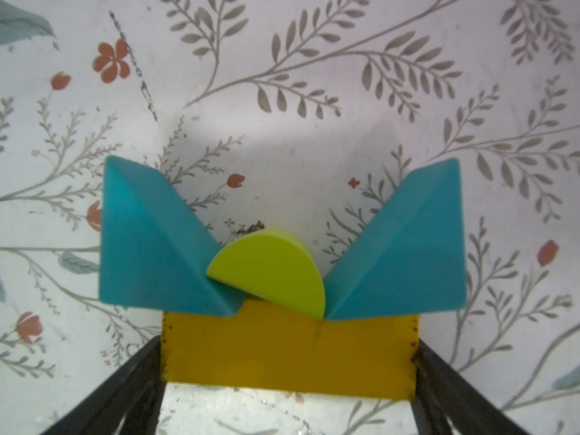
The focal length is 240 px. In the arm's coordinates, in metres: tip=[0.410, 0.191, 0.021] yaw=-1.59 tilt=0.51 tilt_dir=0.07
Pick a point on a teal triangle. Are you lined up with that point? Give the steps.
Teal triangle: pixel (399, 274)
Where the gripper would land: (288, 352)
Error right in the picture ~ 0.032 m
Error up in the picture ~ 0.034 m
Picture right, in the arm's axes = (cos(yaw), sin(yaw)) = (cos(-1.59), sin(-1.59)) = (-0.019, -1.000)
Picture up, in the arm's axes = (-sin(yaw), cos(yaw)) = (1.000, -0.019)
Move = error right * picture right + error up * picture up = 0.032 * (-0.019, -1.000) + 0.034 * (1.000, -0.019) = (0.033, -0.033) m
Goal = tip + move = (0.410, 0.191) + (0.033, -0.033) = (0.443, 0.158) m
Distance to move = sqrt(0.033**2 + (-0.033)**2) = 0.047 m
Lined up (within 0.02 m)? 0.047 >= 0.02, so no
